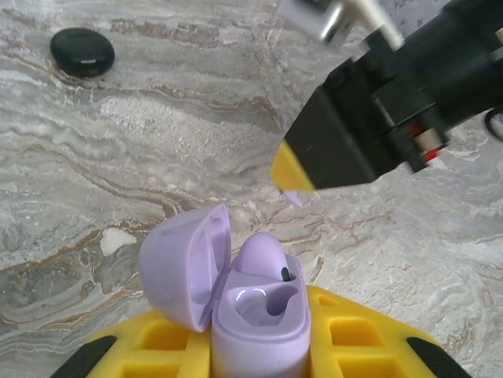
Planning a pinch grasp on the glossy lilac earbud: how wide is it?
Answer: 12 mm.
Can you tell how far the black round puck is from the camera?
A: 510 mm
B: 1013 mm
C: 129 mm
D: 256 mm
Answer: D: 256 mm
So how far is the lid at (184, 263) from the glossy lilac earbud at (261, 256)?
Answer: 27 mm.
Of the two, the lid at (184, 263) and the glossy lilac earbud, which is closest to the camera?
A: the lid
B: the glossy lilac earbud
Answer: A: the lid
